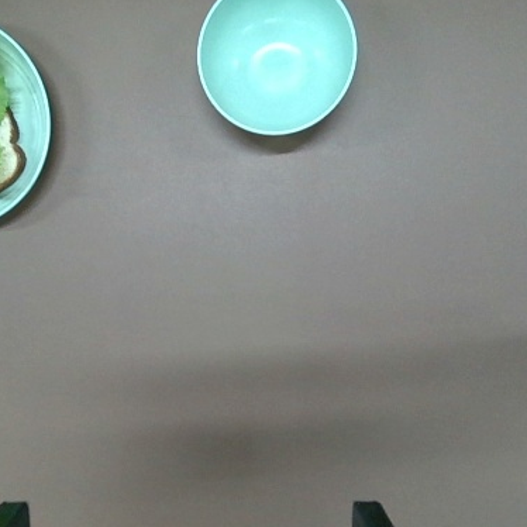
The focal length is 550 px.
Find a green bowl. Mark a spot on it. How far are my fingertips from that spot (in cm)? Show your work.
Where the fingertips would meet: at (192, 514), depth ≈ 16.4 cm
Green bowl: at (276, 44), depth ≈ 49.4 cm
Ahead = object depth - fingertip depth = 49.4 - 16.4 = 33.0 cm
Right of the fingertips ≈ 5.6 cm
Down from the fingertips ≈ -30.2 cm
Total distance = √(ahead² + right² + down²) = √(33.0² + 5.6² + (-30.2)²) = 45.1 cm
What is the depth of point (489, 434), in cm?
53.4
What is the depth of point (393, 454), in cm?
54.3
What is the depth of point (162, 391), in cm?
55.1
